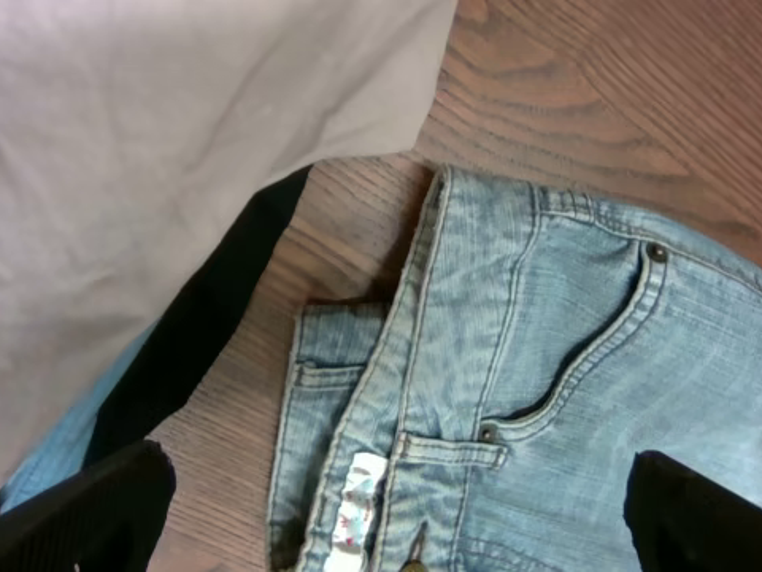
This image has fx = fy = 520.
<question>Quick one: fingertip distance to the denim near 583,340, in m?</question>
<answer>0.156 meters</answer>
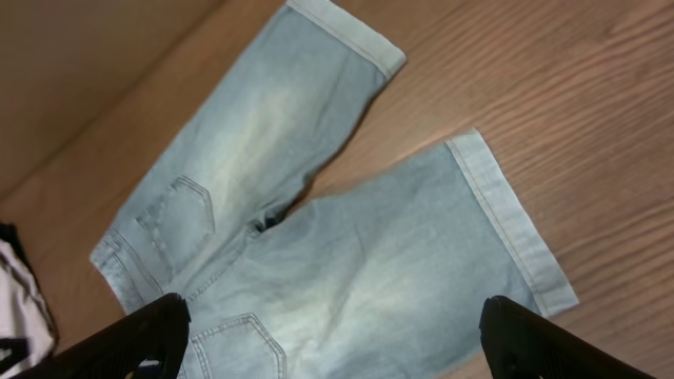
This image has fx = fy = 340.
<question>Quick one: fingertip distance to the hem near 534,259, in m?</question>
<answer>0.313 meters</answer>
